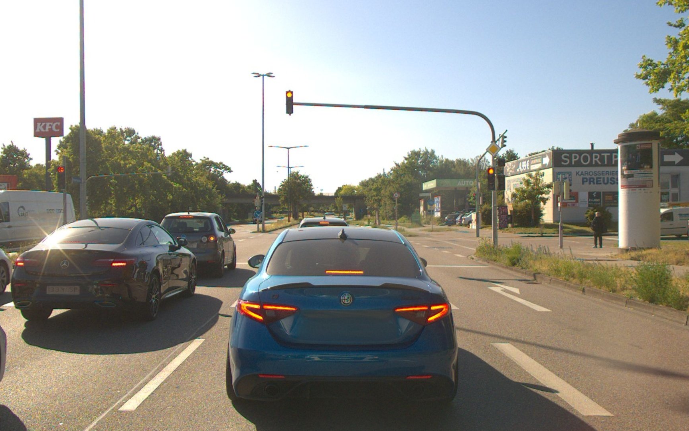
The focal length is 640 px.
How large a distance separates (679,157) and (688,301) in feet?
169

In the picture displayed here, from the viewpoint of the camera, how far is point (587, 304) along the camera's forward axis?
1197 centimetres

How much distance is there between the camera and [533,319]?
10.1 m

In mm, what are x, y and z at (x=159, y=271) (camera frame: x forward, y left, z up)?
(9664, 2774, -801)

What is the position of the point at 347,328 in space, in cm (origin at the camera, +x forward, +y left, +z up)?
(465, -2, -77)

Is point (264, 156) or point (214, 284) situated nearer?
point (214, 284)

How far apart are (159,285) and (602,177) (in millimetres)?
52650

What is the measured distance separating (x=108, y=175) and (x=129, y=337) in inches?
2625

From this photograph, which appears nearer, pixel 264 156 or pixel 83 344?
pixel 83 344

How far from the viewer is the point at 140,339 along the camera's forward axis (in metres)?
8.07

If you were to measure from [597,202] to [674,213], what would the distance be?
1379 centimetres

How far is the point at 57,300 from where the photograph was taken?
27.5 ft

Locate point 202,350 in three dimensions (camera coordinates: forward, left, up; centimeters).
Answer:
(734, 162, -146)

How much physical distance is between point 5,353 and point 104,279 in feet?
11.4

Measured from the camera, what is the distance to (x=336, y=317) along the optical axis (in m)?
4.45

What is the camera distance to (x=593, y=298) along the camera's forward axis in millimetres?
12961

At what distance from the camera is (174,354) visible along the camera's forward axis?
7095 mm

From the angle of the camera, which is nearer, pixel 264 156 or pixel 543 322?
pixel 543 322

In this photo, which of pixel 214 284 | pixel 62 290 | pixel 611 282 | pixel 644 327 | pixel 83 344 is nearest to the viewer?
pixel 83 344

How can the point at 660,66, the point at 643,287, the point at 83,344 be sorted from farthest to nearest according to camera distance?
1. the point at 660,66
2. the point at 643,287
3. the point at 83,344

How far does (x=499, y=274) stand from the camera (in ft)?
59.4

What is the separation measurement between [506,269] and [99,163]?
2394 inches

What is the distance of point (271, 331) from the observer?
4.60 metres
